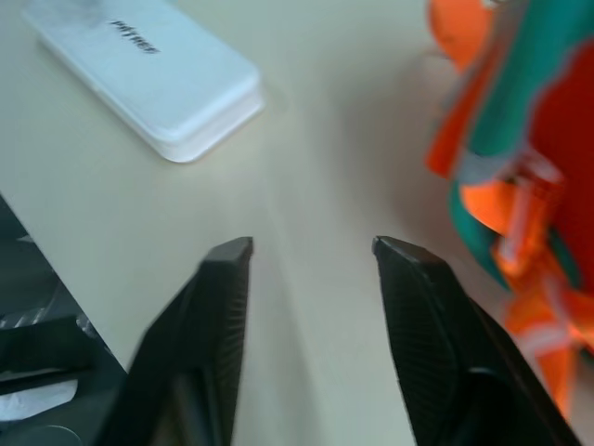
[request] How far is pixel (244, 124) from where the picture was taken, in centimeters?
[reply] 22.7 centimeters.
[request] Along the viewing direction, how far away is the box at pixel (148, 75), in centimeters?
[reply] 20.6 centimeters.
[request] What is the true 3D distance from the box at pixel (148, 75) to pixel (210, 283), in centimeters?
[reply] 17.8 centimeters.
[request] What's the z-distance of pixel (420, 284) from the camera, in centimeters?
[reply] 6.9 centimeters.
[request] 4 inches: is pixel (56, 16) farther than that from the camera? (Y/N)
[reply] Y.
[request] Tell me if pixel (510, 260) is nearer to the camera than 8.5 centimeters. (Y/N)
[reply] N.
